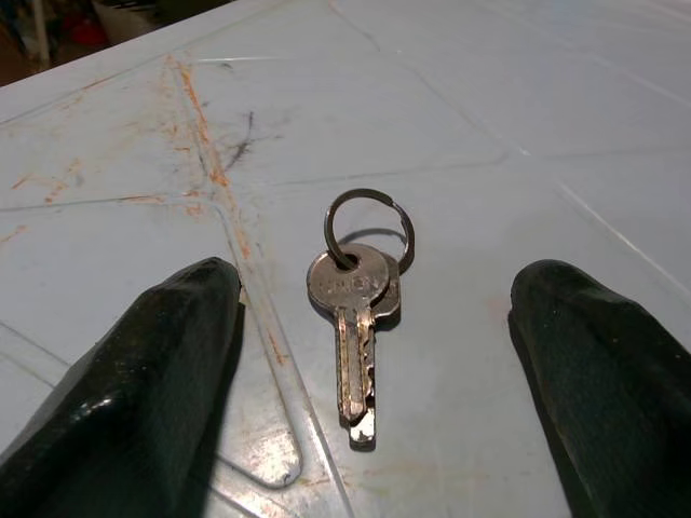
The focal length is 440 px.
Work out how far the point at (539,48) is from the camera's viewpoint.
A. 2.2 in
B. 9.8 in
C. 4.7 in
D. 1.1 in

B

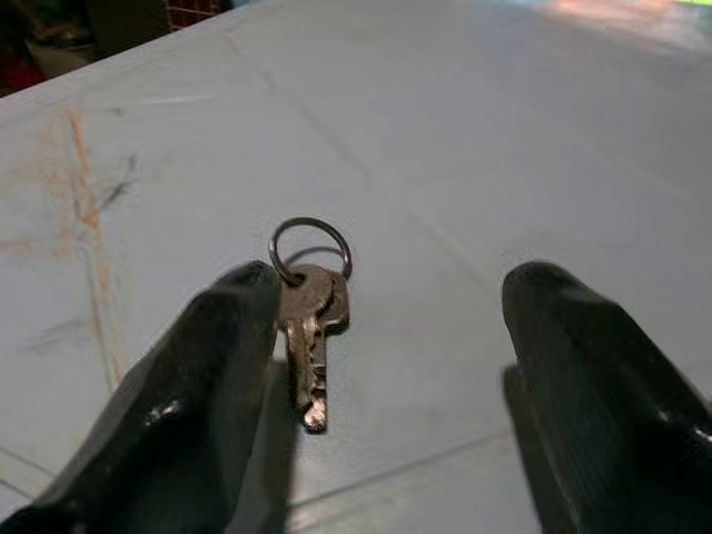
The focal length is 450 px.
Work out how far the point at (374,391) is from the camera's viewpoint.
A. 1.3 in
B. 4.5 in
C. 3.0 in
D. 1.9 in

B

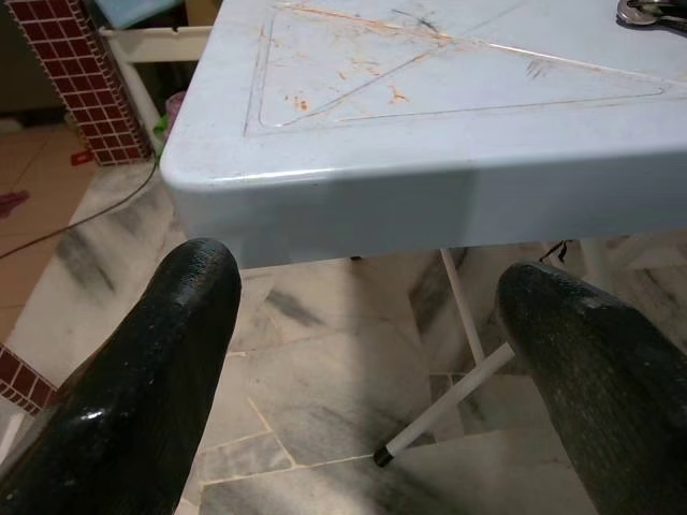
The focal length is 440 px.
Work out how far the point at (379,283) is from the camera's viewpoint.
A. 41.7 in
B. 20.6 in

A

